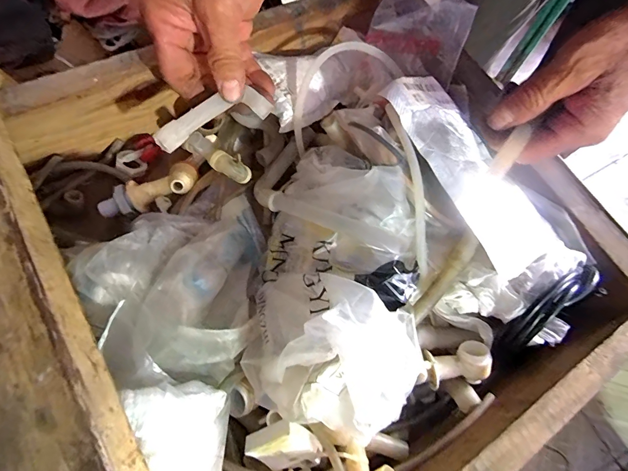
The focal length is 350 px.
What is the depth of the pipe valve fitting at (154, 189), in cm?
30.6
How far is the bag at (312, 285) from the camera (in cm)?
26.0
